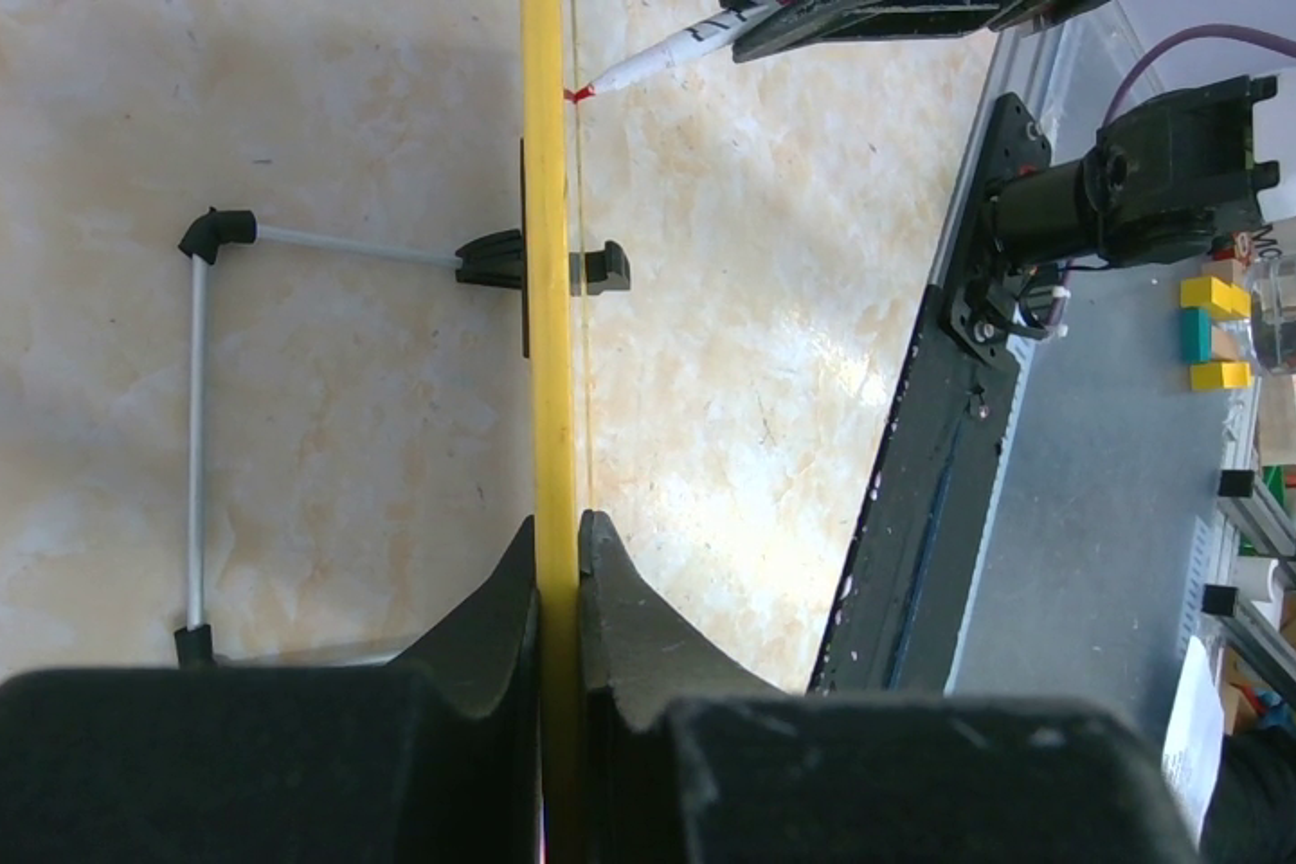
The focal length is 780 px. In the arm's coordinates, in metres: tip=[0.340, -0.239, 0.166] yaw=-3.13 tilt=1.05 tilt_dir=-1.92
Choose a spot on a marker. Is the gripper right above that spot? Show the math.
Marker: pixel (708, 35)
Where the gripper would land: (338, 513)
Gap right in the picture ≈ 0.085 m
Gap up in the picture ≈ 0.154 m
Picture right, in the arm's axes = (cos(yaw), sin(yaw)) = (cos(-3.13), sin(-3.13)) = (-1.000, -0.012)
Picture up, in the arm's axes = (-sin(yaw), cos(yaw)) = (0.012, -1.000)
Move = gap right × picture right + gap up × picture up = 0.085 × (-1.000, -0.012) + 0.154 × (0.012, -1.000) = (-0.083, -0.155) m
New position = tip + move = (0.340, -0.239) + (-0.083, -0.155) = (0.257, -0.394) m
Length of the move = √((-0.083)² + (-0.155)²) = 0.176 m
Lined up (within 0.02 m)? 0.176 ≥ 0.02, so no
